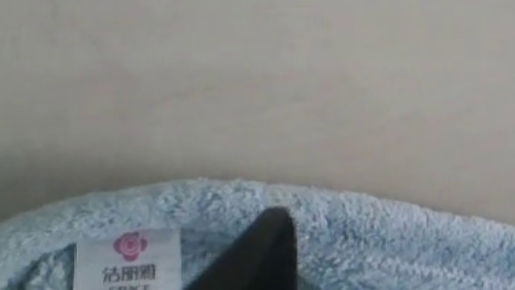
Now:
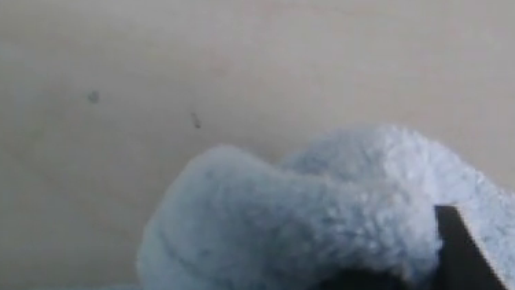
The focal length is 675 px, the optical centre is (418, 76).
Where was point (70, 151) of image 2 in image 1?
out of view
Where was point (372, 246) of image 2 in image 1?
moved
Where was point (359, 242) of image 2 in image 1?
moved
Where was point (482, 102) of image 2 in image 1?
[410, 142]
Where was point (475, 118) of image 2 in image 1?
[406, 164]
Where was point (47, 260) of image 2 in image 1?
out of view
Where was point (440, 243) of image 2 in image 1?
on the gripper
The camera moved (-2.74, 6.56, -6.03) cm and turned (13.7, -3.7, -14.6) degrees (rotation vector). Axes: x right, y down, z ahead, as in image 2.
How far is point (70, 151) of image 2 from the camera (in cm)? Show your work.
Match in image 1: out of view, so can't triangulate
Estimated depth ≈ 25.3 cm
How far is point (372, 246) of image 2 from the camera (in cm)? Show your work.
Match in image 1: it moved, so can't triangulate
Estimated depth ≈ 9.8 cm
